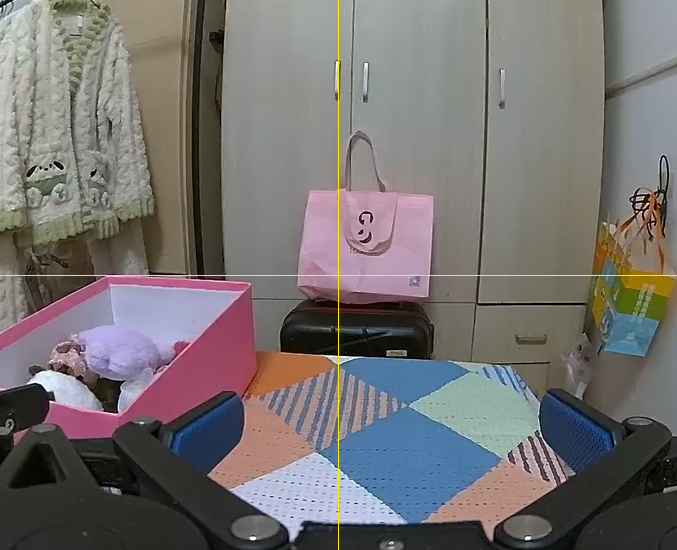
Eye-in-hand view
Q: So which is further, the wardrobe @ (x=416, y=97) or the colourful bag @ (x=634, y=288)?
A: The wardrobe, it's more distant.
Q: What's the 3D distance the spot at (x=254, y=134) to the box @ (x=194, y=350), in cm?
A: Around 92.4 centimeters.
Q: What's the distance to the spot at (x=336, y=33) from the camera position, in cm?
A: Somewhere near 108.0 centimeters.
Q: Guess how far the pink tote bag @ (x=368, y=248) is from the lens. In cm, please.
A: I'd estimate 109.1 centimeters.
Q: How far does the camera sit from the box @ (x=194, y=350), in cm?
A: Somewhere near 35.5 centimeters.
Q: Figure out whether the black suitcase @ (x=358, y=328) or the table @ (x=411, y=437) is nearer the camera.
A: The table sits closer.
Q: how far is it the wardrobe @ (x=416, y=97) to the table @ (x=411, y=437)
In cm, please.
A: Approximately 93.1 centimeters.
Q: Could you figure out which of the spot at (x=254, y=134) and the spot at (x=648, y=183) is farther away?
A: That would be the spot at (x=254, y=134).
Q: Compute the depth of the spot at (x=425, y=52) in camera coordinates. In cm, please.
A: Close to 107.2 centimeters.
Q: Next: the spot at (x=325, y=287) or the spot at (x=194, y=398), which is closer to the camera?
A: The spot at (x=194, y=398) is nearer the lens.
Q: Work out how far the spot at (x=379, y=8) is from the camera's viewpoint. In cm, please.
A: 105.3 centimeters from the camera.
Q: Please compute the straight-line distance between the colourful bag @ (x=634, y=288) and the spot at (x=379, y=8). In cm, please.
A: That's roughly 90.7 centimeters.
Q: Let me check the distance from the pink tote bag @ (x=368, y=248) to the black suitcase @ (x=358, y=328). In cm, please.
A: It's about 19.2 centimeters.
